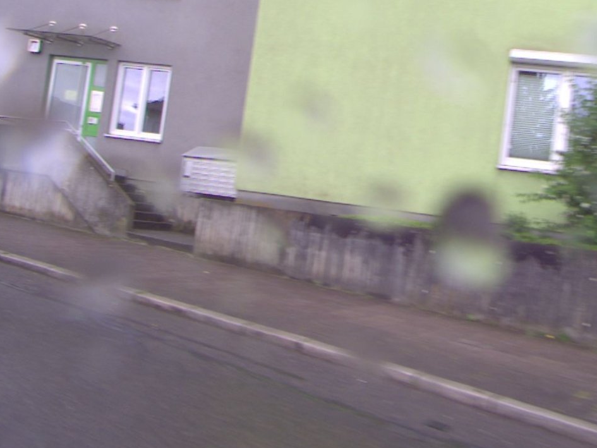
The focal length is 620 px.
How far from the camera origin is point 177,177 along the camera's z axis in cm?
1451

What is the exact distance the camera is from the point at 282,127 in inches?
426

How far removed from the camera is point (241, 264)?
416 inches

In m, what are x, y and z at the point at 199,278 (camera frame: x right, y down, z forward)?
(-1.32, 0.72, 9.01)

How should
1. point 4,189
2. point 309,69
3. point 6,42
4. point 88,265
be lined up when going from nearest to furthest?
point 88,265, point 309,69, point 4,189, point 6,42

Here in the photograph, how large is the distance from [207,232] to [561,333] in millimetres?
6264

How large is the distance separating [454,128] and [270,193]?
10.8 ft

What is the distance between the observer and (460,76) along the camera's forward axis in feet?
32.2

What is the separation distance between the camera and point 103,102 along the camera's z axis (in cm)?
1518

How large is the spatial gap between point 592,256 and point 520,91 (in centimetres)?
360

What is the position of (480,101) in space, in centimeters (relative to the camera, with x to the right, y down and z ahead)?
(292, -191, 969)

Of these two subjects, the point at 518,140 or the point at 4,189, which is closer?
the point at 518,140

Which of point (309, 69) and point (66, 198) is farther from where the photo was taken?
point (66, 198)

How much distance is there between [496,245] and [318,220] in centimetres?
295

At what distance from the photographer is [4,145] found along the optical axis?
14591 millimetres

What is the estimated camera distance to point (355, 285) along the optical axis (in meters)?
9.19

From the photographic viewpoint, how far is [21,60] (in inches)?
629

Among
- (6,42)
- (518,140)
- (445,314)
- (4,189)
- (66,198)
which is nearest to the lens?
(445,314)

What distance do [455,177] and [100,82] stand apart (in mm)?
9295

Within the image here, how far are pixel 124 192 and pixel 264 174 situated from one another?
15.9 feet

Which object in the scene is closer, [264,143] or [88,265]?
[88,265]

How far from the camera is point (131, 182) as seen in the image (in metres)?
14.9

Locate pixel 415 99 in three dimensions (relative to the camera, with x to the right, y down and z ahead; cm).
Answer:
(192, -197, 1004)
